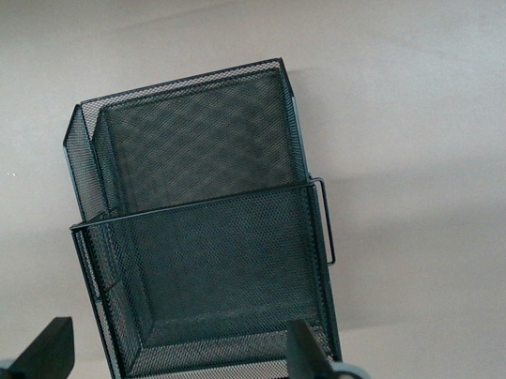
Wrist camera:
### Before grasping the basket at <206, 233>, should you move the gripper right?
A) Yes
B) No
A

### Along the approach axis, how far is the basket at <206, 233> ahead of the jaws?
A) 518 millimeters
B) 346 millimeters
B

